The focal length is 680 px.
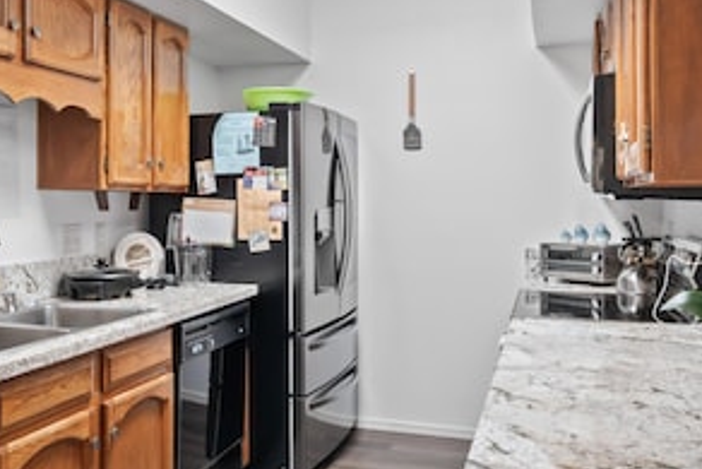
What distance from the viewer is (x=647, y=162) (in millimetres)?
1719

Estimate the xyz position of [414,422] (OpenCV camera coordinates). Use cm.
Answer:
(34, 101, 380)

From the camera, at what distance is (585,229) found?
3481mm

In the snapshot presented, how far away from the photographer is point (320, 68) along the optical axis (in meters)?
3.82

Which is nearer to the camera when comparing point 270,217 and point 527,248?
point 270,217

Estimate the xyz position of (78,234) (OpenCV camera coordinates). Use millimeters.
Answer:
(-1152, -5, 2816)

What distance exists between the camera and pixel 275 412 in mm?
3073

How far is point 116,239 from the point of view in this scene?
121 inches

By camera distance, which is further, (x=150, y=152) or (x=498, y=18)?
(x=498, y=18)

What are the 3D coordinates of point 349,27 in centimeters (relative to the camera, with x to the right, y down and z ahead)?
(-1, -117, 376)

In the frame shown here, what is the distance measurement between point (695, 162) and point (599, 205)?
1.94 m

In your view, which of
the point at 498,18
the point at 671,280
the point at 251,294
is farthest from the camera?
the point at 498,18

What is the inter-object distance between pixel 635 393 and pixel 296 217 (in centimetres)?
188

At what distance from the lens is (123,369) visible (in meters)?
2.14

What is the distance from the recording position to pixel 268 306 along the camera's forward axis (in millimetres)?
3056

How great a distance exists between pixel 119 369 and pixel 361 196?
1960mm

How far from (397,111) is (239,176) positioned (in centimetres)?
110

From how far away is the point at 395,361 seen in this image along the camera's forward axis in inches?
149

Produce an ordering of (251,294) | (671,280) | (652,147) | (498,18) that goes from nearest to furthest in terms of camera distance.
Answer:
(652,147)
(671,280)
(251,294)
(498,18)

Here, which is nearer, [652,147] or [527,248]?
[652,147]

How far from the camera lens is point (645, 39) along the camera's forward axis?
5.58 ft

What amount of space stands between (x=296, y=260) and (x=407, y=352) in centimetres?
105

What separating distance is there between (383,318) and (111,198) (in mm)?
1596
